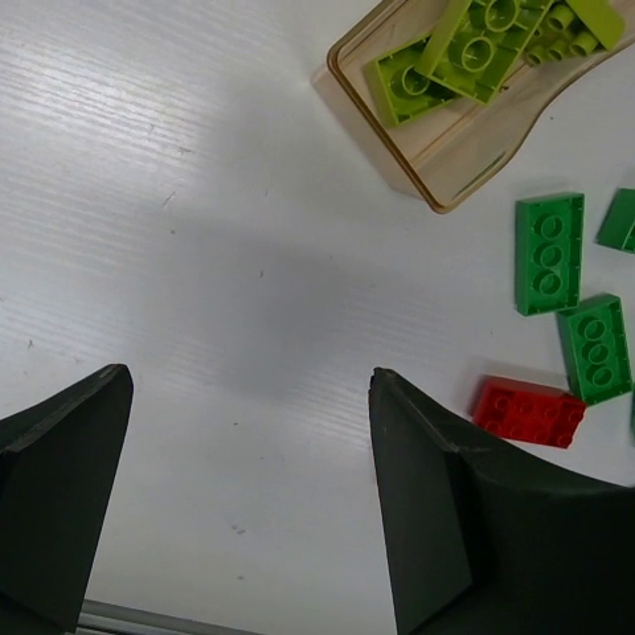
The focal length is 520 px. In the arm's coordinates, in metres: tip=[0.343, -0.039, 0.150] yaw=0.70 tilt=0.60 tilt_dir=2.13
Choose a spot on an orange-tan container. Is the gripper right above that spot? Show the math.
Orange-tan container: at (461, 159)
Where the gripper would land: (227, 280)
Offset right in the picture ≈ 0.122 m
Offset up in the picture ≈ 0.064 m
Picture right, in the arm's axes = (cos(yaw), sin(yaw)) = (cos(0.70), sin(0.70)) = (0.765, 0.644)
Picture up, in the arm's axes = (-sin(yaw), cos(yaw)) = (-0.644, 0.765)
Move = offset right · picture right + offset up · picture up = 0.122 · (0.765, 0.644) + 0.064 · (-0.644, 0.765) = (0.052, 0.128) m
Goal = tip + move = (0.343, -0.039) + (0.052, 0.128) = (0.395, 0.089) m
Distance to move = √(0.052² + 0.128²) = 0.138 m
Lined up (within 0.02 m)? 0.138 ≥ 0.02, so no
